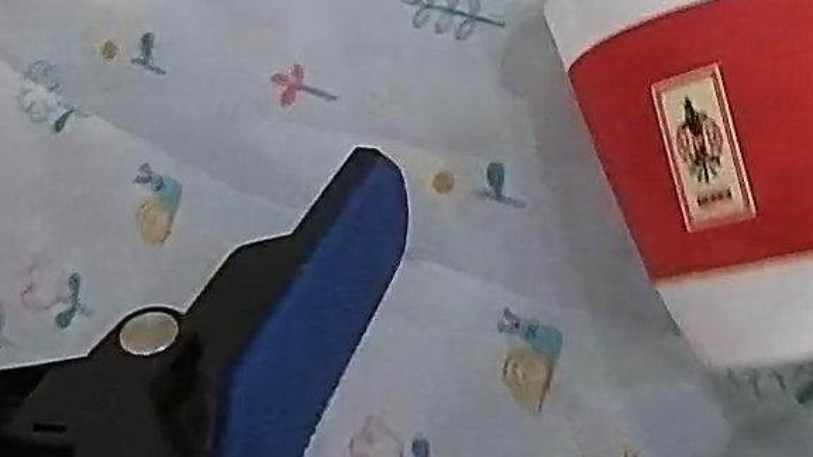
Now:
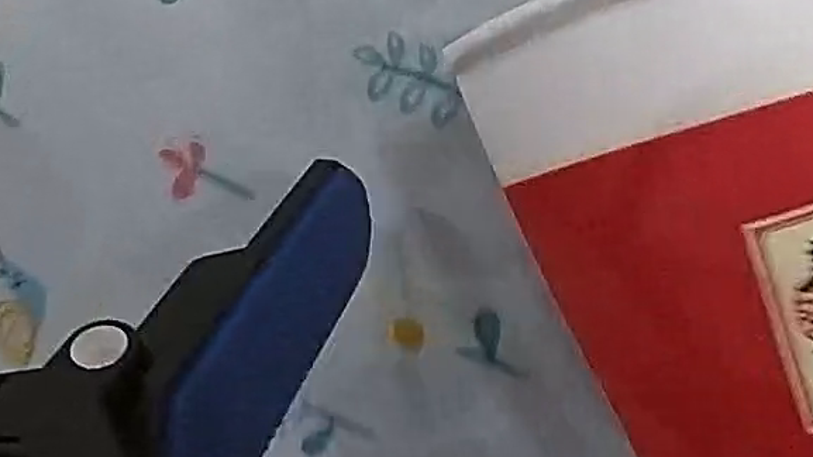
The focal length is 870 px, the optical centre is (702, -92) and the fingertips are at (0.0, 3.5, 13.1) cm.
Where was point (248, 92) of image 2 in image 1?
[335, 32]
